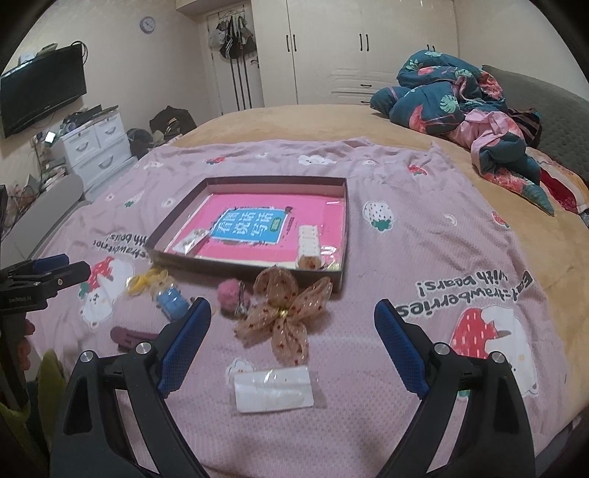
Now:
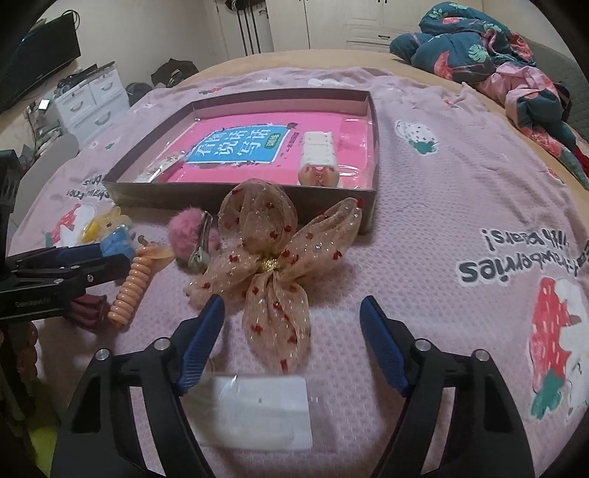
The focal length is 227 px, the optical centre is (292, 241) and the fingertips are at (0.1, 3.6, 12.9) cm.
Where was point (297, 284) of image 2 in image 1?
[300, 322]
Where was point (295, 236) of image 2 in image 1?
[298, 298]
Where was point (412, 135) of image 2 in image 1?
[376, 215]
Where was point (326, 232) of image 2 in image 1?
[314, 296]
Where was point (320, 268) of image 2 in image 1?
[311, 314]
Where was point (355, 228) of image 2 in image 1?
[329, 293]
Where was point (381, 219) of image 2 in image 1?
[348, 283]
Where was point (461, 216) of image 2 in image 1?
[402, 276]
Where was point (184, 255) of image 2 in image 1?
[230, 309]
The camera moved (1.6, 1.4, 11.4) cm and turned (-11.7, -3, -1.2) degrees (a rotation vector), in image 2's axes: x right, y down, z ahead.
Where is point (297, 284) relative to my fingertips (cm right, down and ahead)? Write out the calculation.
Match in image 1: (300, 322)
Lens distortion: small
Corrected for the turn = (300, 322) rotated by (11.7, 3, 1.2) degrees = (310, 273)
Parallax in x = 310 - 297 = 13 px
Pixels from centre = 310 - 292 = 18 px
Depth = (focal length * move right - pixels from centre * move ahead) / parallax = (227 * 1.6 - 18 * 11.4) / 13 = (363.2 - 205.2) / 13 = 158 / 13 = 12.2 cm
Right of the camera = (x - centre x) * depth / focal length = (297 - 292) * 12.2 / 227 = 0.3 cm
Down from the camera = (y - centre y) * depth / focal length = (284 - 241) * 12.2 / 227 = 2.3 cm
From the fingertips = (right, down, depth) - fingertips = (0.3, 2.3, 12.2) - (0.1, 3.6, 12.9) = (0.2, -1.3, -0.7) cm
Would closing now pinch that exact spot? maybe
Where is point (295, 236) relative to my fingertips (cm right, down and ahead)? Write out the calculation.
Match in image 1: (298, 298)
Lens distortion: small
Corrected for the turn = (298, 298) rotated by (11.7, 3, 1.2) degrees = (309, 251)
Parallax in y = 251 - 236 = 15 px
Pixels from centre = 251 - 241 = 10 px
Depth = (focal length * move down - pixels from centre * move ahead) / parallax = (227 * 1.4 - 10 * 11.4) / 15 = (317.8 - 114) / 15 = 203.8 / 15 = 13.6 cm
Right of the camera = (x - centre x) * depth / focal length = (295 - 292) * 13.6 / 227 = 0.2 cm
Down from the camera = (y - centre y) * depth / focal length = (236 - 241) * 13.6 / 227 = -0.3 cm
From the fingertips = (right, down, depth) - fingertips = (0.2, -0.3, 13.6) - (0.1, 3.6, 12.9) = (0.1, -3.9, 0.7) cm
Would closing now pinch that exact spot? no
